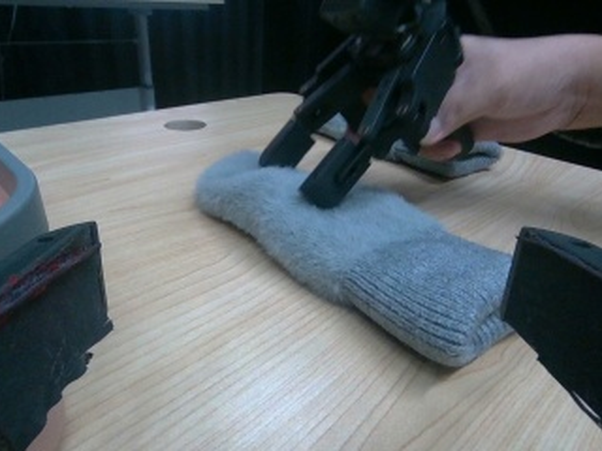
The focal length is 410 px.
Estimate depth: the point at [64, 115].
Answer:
About 41.9 inches
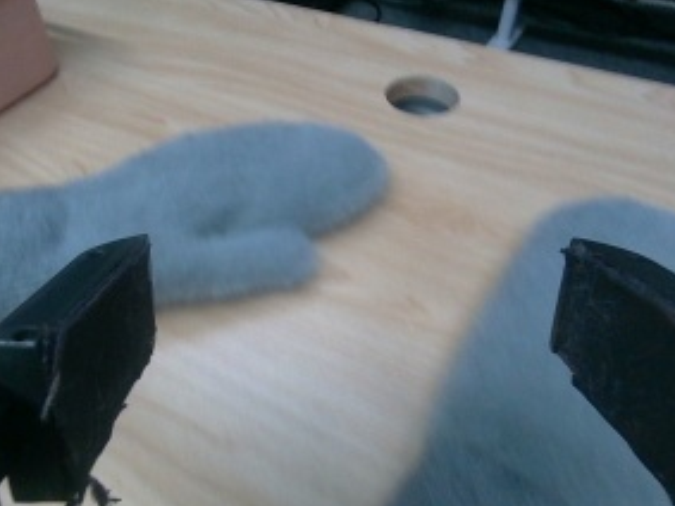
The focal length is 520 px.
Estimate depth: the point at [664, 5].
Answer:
About 65.8 inches
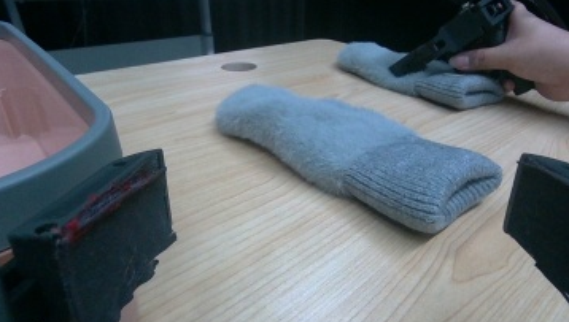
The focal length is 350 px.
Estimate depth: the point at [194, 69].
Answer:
About 19.1 inches
